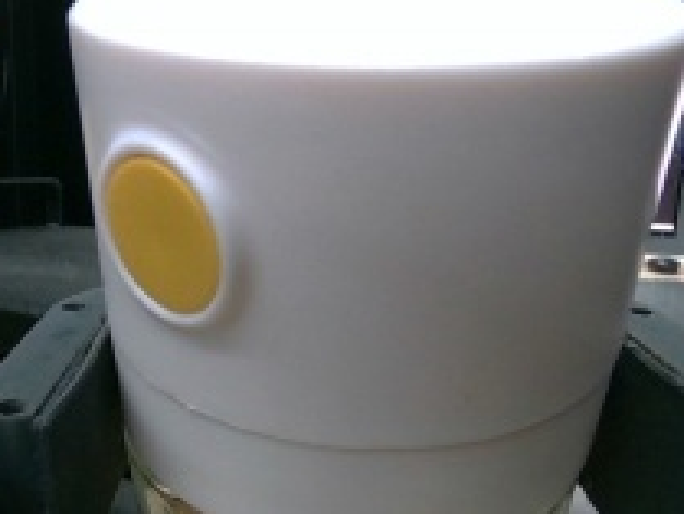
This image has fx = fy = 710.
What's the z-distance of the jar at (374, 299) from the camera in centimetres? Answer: 6.4 centimeters or so.
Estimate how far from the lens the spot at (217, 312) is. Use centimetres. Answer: I'd estimate 6.7 centimeters.
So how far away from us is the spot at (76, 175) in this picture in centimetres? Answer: The spot at (76, 175) sits about 152.3 centimeters away.
